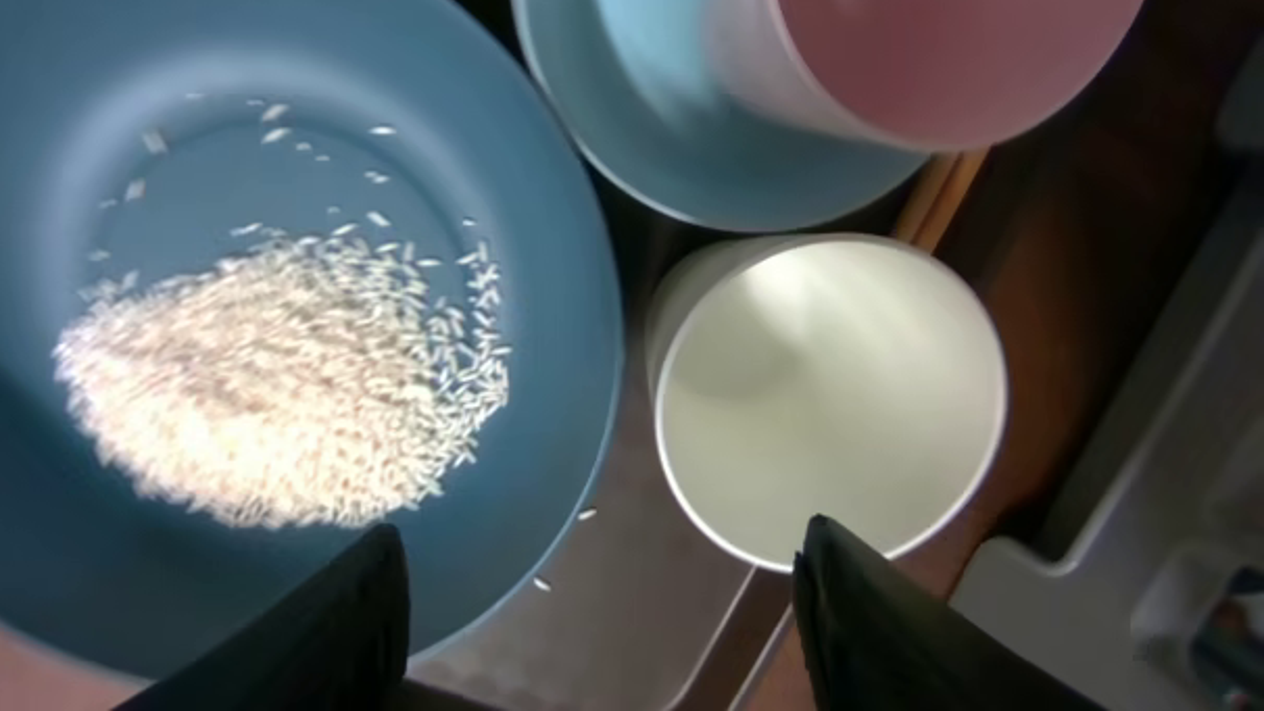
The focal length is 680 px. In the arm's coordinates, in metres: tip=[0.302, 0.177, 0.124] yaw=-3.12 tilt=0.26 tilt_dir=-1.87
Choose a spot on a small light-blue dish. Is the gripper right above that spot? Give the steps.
Small light-blue dish: at (733, 172)
Going straight down, the gripper lands at: (561, 389)
Offset right in the picture: about 0.052 m
Offset up in the picture: about 0.062 m
Picture right, in the arm's axes = (cos(yaw), sin(yaw)) = (cos(-3.12), sin(-3.12)) = (-1.000, -0.022)
Picture up, in the arm's axes = (-sin(yaw), cos(yaw)) = (0.022, -1.000)
Move = offset right * picture right + offset up * picture up = 0.052 * (-1.000, -0.022) + 0.062 * (0.022, -1.000) = (-0.051, -0.063) m
Target = tip + move = (0.302, 0.177) + (-0.051, -0.063) = (0.251, 0.114) m
Length of the move = sqrt((-0.051)^2 + (-0.063)^2) = 0.081 m
Lined up (within 0.02 m)? 0.081 >= 0.02, so no
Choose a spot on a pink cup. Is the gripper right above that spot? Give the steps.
Pink cup: at (964, 78)
Going straight down, the gripper lands at: (561, 389)
Offset right in the picture: about 0.083 m
Offset up in the picture: about 0.079 m
Picture right, in the arm's axes = (cos(yaw), sin(yaw)) = (cos(-3.12), sin(-3.12)) = (-1.000, -0.022)
Picture up, in the arm's axes = (-sin(yaw), cos(yaw)) = (0.022, -1.000)
Move = offset right * picture right + offset up * picture up = 0.083 * (-1.000, -0.022) + 0.079 * (0.022, -1.000) = (-0.081, -0.081) m
Target = tip + move = (0.302, 0.177) + (-0.081, -0.081) = (0.221, 0.096) m
Length of the move = sqrt((-0.081)^2 + (-0.081)^2) = 0.115 m
Lined up (within 0.02 m)? 0.115 >= 0.02, so no
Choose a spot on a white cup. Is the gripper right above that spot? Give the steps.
White cup: at (827, 357)
Going straight down, the gripper lands at: (561, 389)
Offset right in the picture: about 0.085 m
Offset up in the picture: about 0.005 m
Picture right, in the arm's axes = (cos(yaw), sin(yaw)) = (cos(-3.12), sin(-3.12)) = (-1.000, -0.022)
Picture up, in the arm's axes = (-sin(yaw), cos(yaw)) = (0.022, -1.000)
Move = offset right * picture right + offset up * picture up = 0.085 * (-1.000, -0.022) + 0.005 * (0.022, -1.000) = (-0.085, -0.007) m
Target = tip + move = (0.302, 0.177) + (-0.085, -0.007) = (0.217, 0.170) m
Length of the move = sqrt((-0.085)^2 + (-0.007)^2) = 0.085 m
Lined up (within 0.02 m)? 0.085 >= 0.02, so no
